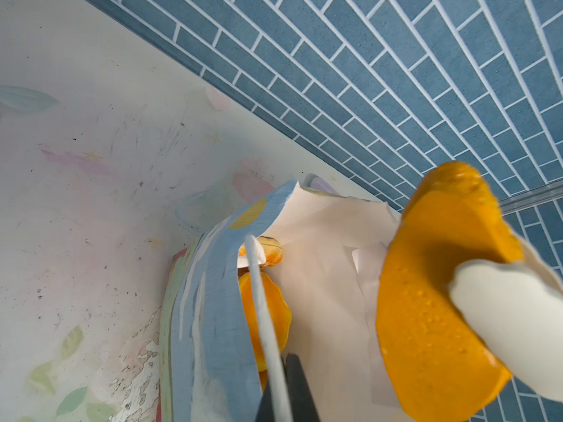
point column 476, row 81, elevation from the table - 322 mm
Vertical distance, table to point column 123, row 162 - 0 mm
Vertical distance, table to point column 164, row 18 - 53 mm
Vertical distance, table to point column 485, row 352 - 328 mm
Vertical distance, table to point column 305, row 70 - 137 mm
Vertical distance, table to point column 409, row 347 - 296 mm
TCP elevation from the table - 284 mm
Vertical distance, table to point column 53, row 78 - 0 mm
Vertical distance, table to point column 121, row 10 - 19 mm
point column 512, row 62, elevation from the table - 371 mm
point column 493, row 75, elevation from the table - 343 mm
